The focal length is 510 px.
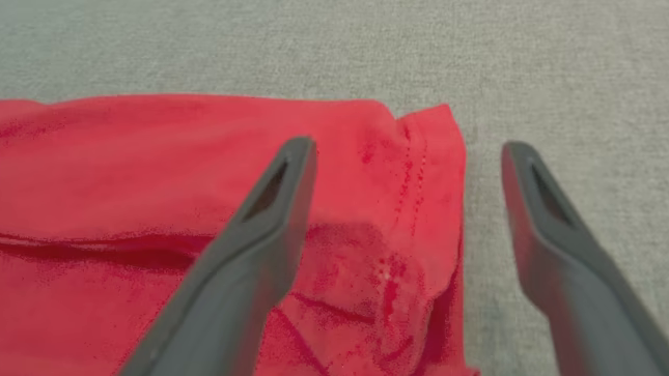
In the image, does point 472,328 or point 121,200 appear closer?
point 472,328

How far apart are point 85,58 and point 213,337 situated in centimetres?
24.2

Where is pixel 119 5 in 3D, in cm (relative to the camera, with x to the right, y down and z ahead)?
(-12.6, -10.9, 30.8)

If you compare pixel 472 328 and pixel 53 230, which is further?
pixel 53 230

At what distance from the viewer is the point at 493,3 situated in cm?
23.6

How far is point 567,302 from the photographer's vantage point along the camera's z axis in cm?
7.3

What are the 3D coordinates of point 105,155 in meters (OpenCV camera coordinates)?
(-0.077, -0.012, 0.185)

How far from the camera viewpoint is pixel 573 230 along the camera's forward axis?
8.0cm

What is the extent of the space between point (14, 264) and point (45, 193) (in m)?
0.024

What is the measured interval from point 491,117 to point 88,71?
7.65 inches

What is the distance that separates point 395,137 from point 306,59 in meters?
0.085

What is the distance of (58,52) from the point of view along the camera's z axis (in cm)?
28.1

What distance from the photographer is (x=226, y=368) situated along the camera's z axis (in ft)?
0.228

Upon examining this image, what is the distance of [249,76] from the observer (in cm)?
22.9

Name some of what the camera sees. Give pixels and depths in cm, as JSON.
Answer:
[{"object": "red hem", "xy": [425, 214], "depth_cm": 14.4}]

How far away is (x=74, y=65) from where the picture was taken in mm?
265

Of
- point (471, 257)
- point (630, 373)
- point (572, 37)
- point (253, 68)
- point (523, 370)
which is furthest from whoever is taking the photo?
point (253, 68)

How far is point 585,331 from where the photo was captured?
0.224 ft
